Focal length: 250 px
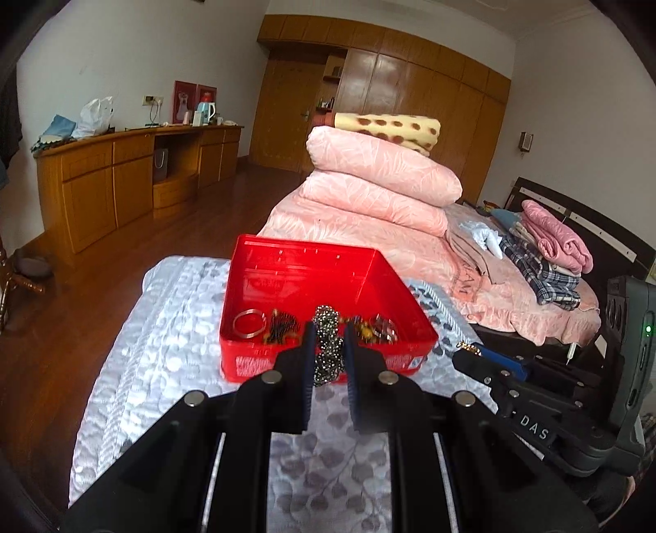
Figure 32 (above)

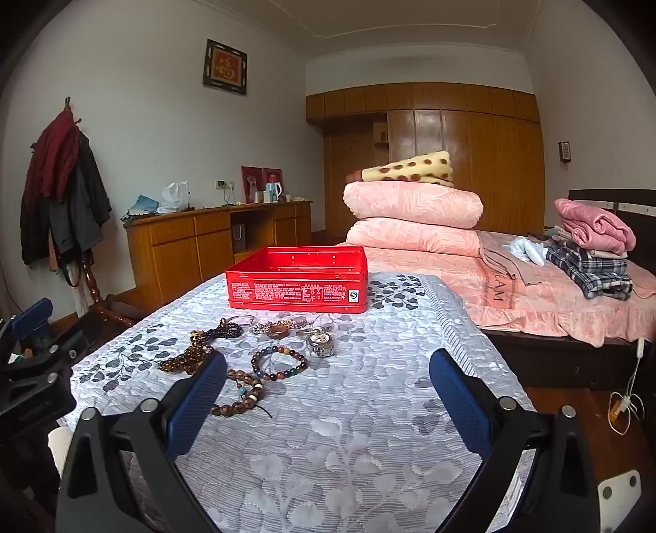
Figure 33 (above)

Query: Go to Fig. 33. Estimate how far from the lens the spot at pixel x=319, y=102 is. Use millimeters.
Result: Roughly 3412 mm.
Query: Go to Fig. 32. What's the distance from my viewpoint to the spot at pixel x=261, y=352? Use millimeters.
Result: Depth: 218 mm.
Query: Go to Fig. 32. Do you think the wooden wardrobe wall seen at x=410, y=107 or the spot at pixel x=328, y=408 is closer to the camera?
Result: It looks like the spot at pixel x=328, y=408 is nearer.
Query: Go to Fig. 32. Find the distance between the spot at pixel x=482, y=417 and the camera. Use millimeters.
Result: About 54 mm from the camera.
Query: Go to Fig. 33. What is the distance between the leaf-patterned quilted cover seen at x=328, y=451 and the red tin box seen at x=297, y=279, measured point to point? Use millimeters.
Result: 278 mm
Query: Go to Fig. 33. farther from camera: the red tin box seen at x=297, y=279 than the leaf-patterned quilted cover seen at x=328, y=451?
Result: Yes
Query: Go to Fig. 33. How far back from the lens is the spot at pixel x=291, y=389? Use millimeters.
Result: Depth: 241 mm.
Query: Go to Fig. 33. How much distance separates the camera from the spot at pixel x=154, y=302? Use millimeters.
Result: Its depth is about 1539 mm.
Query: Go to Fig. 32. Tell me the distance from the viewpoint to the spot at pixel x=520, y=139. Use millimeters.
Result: I'd say 2044 mm.
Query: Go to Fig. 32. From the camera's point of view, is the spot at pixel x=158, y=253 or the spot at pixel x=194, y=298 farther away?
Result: The spot at pixel x=158, y=253 is the farther one.
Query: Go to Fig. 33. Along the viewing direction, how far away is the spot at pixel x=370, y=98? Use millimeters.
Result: 3069 mm, roughly.
